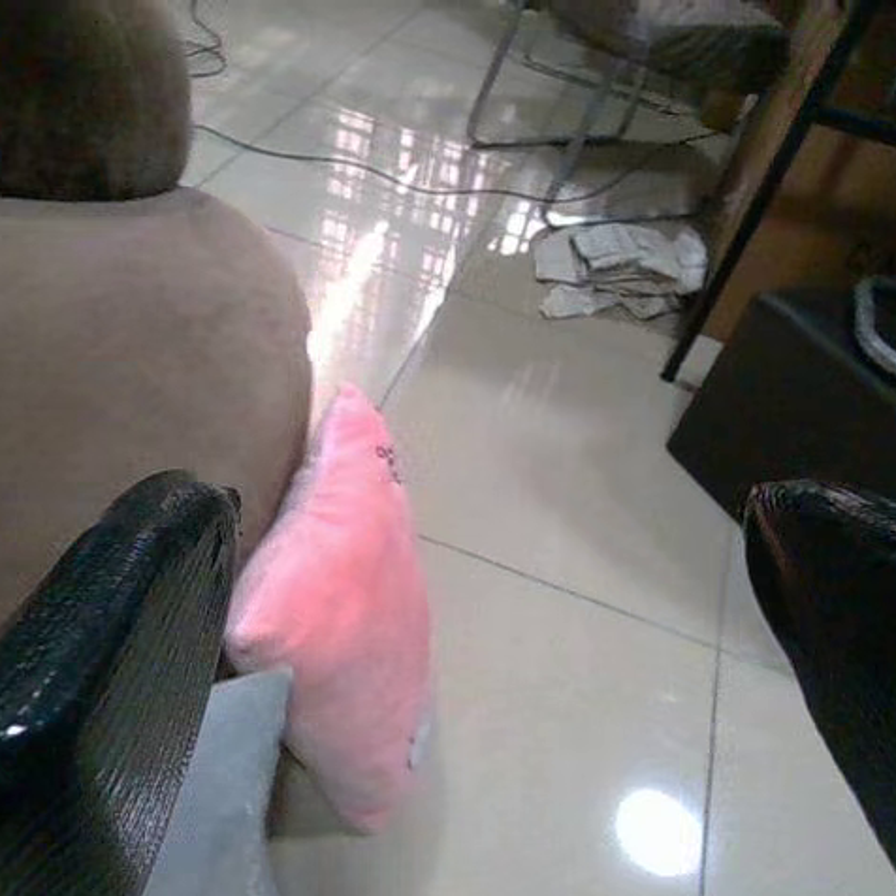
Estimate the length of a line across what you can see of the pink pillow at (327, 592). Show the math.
Physical span ≈ 34.4 cm
Edges: (327, 413), (327, 795)
Apparent span = 795 - 413 = 382 px
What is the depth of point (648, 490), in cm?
108.1
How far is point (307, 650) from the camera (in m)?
0.528
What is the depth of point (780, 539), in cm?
9.5
